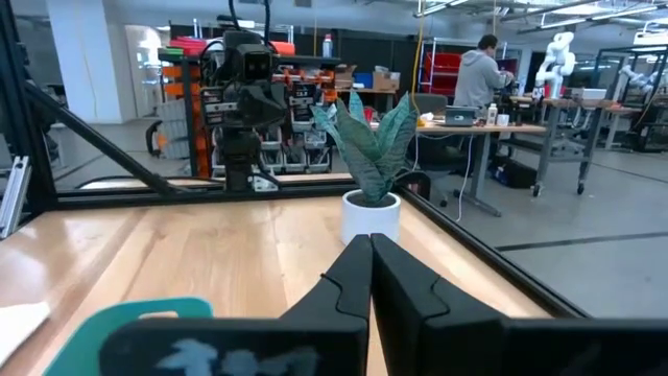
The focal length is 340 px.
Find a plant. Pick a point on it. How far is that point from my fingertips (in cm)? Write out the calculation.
Where the fingertips would meet: at (368, 246), depth ~ 10.9 cm
Plant: at (372, 151), depth ~ 47.6 cm
Ahead = object depth - fingertip depth = 47.6 - 10.9 = 36.7 cm
Right of the fingertips ~ 4.1 cm
Down from the fingertips ~ -7.0 cm
Total distance = sqrt(ahead**2 + right**2 + down**2) = sqrt(36.7**2 + 4.1**2 + (-7.0)**2) = 37.6 cm
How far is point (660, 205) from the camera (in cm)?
304.8
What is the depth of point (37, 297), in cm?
39.4
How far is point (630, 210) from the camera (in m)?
2.891
